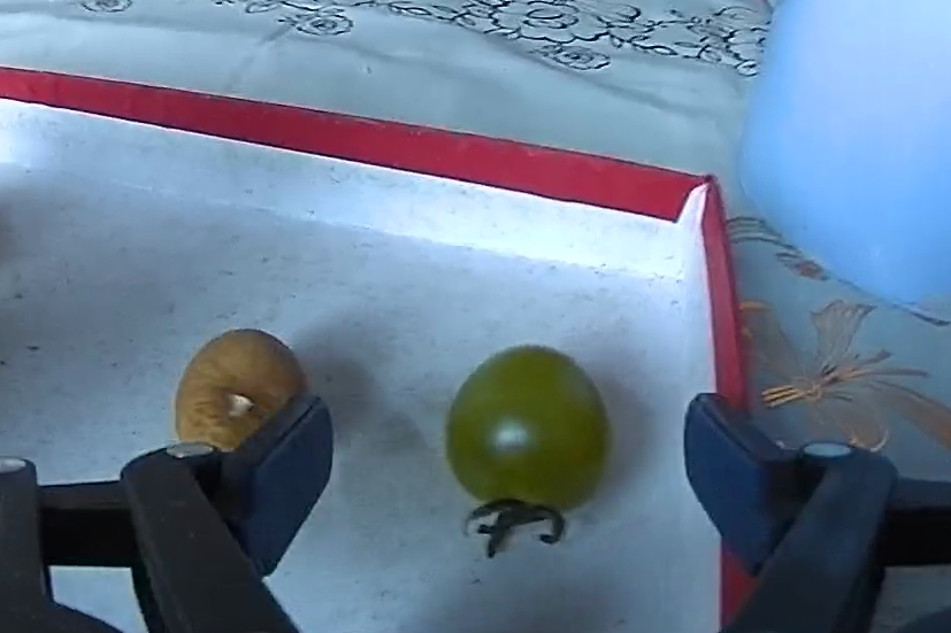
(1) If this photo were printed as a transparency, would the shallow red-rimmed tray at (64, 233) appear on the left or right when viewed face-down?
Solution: right
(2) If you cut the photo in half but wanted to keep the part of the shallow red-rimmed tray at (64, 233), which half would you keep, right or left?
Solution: left
